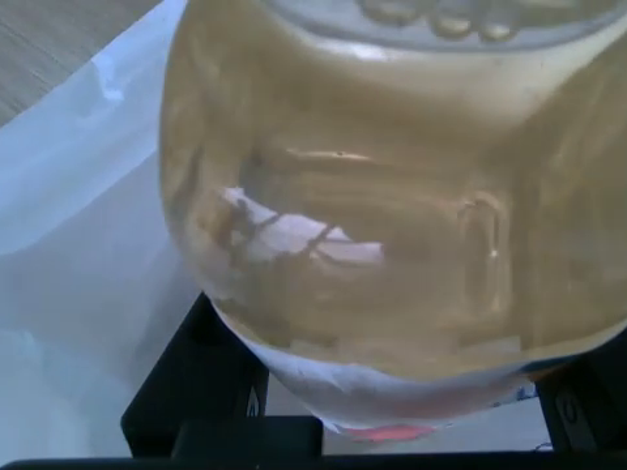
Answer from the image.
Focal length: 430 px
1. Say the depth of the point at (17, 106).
0.262 m.
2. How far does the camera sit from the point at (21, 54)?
0.277 m.
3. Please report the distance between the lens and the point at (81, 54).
0.275 m.
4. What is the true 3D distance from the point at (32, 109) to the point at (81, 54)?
0.046 m.
